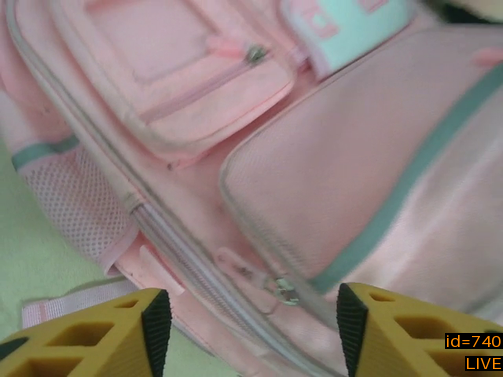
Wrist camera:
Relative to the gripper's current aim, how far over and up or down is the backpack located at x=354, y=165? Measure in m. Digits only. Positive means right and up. [0.057, 0.005]
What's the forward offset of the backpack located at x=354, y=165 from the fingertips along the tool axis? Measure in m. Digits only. 0.099
